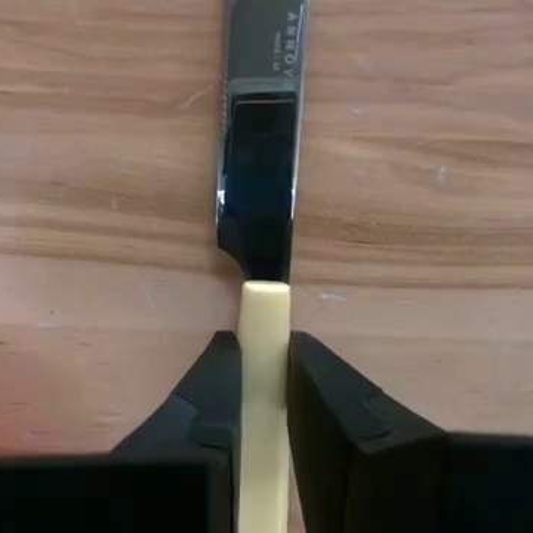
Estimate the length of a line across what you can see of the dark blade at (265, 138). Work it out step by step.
Actual size ≈ 1.5 cm
Edges: (224, 136), (298, 141)
Apparent size = √((298 - 224)² + (141 - 136)²) = 74 px
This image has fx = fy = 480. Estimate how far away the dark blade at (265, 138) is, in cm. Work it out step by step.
Depth = focal length × actual size / apparent size = 480 × 1.5 / 74 = 9.7 cm
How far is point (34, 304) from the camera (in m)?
0.11
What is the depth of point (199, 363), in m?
0.09
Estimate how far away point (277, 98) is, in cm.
9.3
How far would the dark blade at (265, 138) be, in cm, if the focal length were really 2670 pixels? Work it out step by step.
Depth = focal length × actual size / apparent size = 2670 × 1.5 / 74 = 54.1 cm
